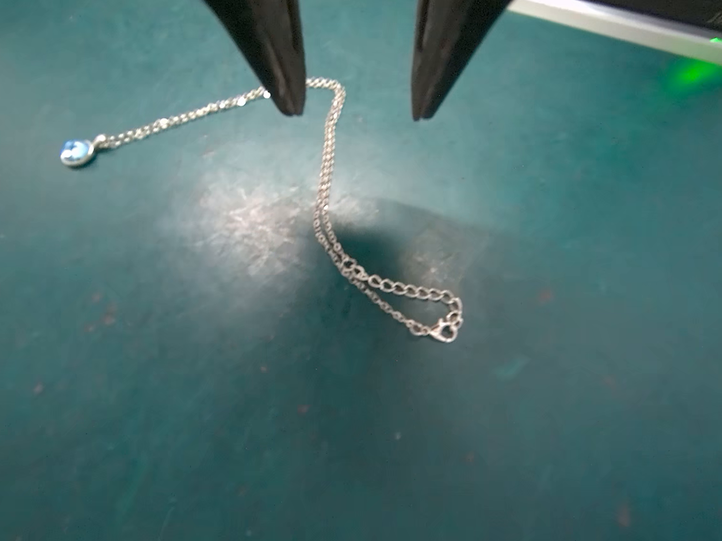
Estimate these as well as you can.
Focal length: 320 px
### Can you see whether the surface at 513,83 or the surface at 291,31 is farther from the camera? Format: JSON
{"result": "surface at 513,83"}

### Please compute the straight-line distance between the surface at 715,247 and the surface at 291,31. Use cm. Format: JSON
{"result_cm": 16.6}

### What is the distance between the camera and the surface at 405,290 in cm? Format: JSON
{"result_cm": 10.9}

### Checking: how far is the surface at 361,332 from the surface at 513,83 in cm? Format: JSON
{"result_cm": 13.1}

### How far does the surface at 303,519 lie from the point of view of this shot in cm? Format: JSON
{"result_cm": 8.3}

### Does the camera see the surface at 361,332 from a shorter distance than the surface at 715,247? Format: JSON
{"result": true}

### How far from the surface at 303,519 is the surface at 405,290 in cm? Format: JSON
{"result_cm": 6.8}

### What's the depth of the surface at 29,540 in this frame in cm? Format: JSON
{"result_cm": 7.7}

